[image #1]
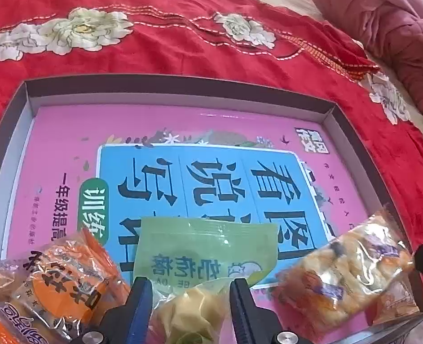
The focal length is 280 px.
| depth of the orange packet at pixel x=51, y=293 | 3.6 inches. |
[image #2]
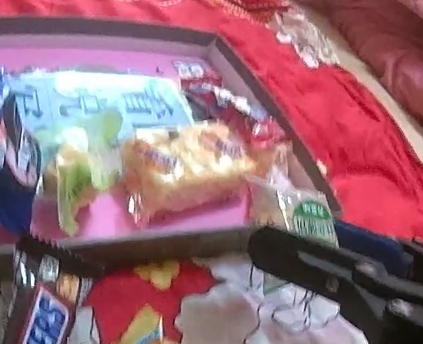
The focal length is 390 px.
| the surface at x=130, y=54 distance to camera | 13.6 inches. |
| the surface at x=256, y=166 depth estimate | 9.9 inches. |
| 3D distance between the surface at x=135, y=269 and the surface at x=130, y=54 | 8.9 inches. |
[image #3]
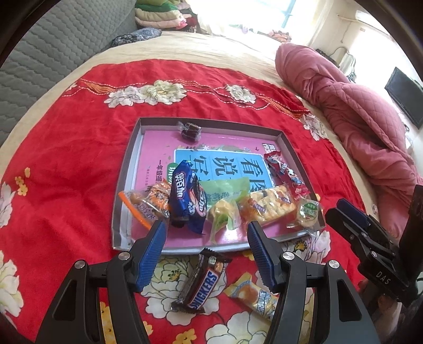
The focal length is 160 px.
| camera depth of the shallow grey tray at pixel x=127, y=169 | 8.5 inches. |
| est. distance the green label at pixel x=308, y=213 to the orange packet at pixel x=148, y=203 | 8.3 inches. |
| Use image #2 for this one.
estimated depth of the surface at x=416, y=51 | 25.2 inches. |
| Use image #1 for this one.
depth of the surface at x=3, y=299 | 3.1 inches. |
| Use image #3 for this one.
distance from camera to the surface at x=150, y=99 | 13.3 inches. |
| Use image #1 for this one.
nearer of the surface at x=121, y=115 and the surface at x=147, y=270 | The surface at x=147, y=270. |
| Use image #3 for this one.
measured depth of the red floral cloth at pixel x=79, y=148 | 8.5 inches. |
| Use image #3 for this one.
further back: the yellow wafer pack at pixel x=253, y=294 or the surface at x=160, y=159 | The surface at x=160, y=159. |
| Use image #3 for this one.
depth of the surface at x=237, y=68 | 23.8 inches. |
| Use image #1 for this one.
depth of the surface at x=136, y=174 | 7.4 inches. |
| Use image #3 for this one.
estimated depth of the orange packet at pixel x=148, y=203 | 6.4 inches. |
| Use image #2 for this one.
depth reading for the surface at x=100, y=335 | 6.5 inches. |
